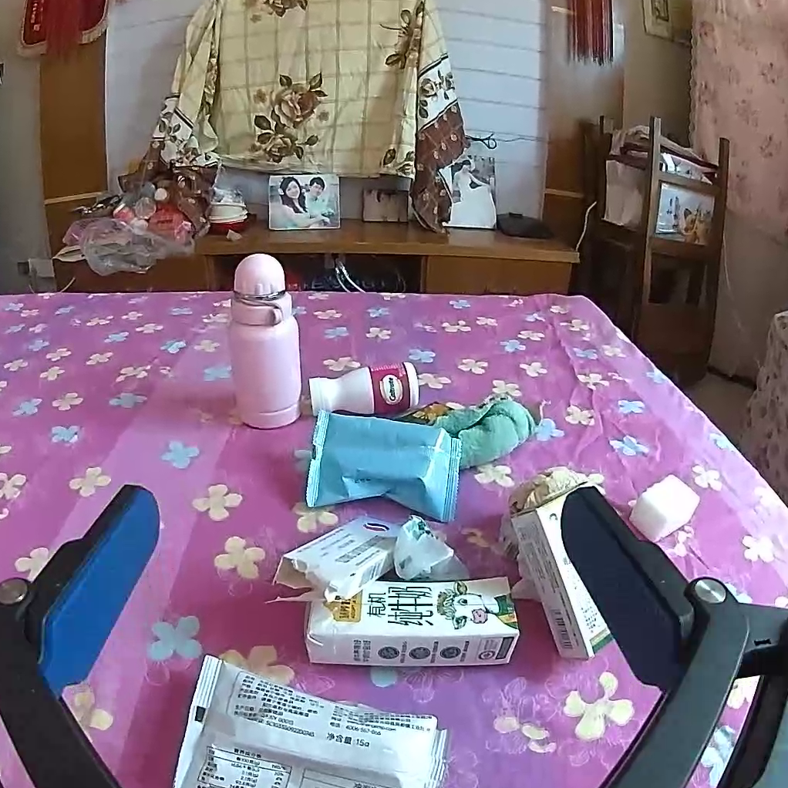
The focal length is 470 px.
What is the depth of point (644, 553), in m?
0.072
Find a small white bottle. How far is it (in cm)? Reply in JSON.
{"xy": [385, 390], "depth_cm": 47.7}
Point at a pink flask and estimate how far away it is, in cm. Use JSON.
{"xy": [265, 358], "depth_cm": 44.0}
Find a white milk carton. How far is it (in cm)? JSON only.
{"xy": [402, 623], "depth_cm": 23.2}
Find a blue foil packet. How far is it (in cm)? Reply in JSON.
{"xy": [359, 456], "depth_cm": 38.3}
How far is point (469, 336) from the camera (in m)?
0.698
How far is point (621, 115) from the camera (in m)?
1.575
